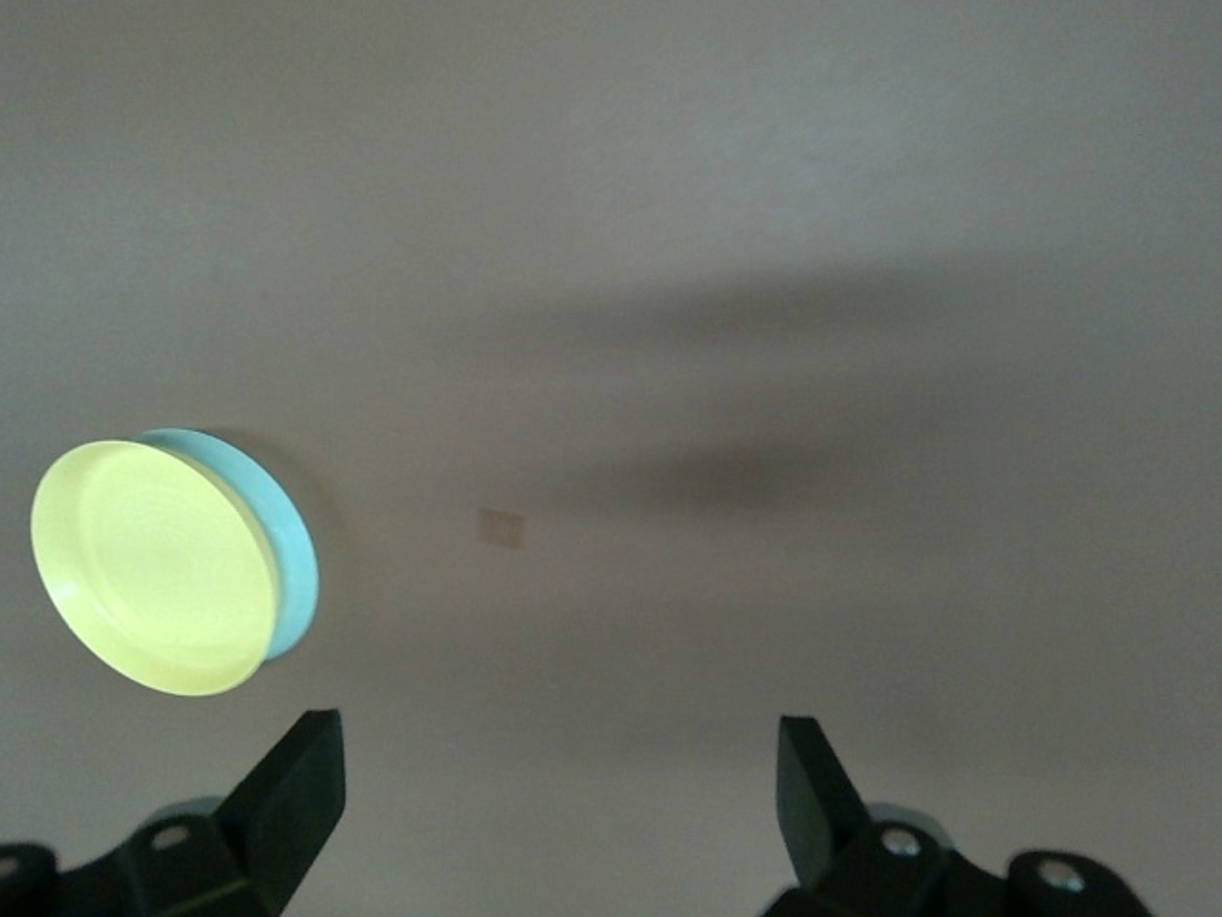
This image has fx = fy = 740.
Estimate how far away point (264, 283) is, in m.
0.446
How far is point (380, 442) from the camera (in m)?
0.461
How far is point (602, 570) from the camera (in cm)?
45.4
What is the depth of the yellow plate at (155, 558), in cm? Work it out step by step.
True size: about 17.5 cm
Edges: (32, 515), (274, 620)
Size in pixels = sqrt((274 - 32)^2 + (620 - 515)^2) = 264 px
Distance from the camera = focal length * true size / size in pixels = 740 * 17.5 / 264 = 49.1 cm
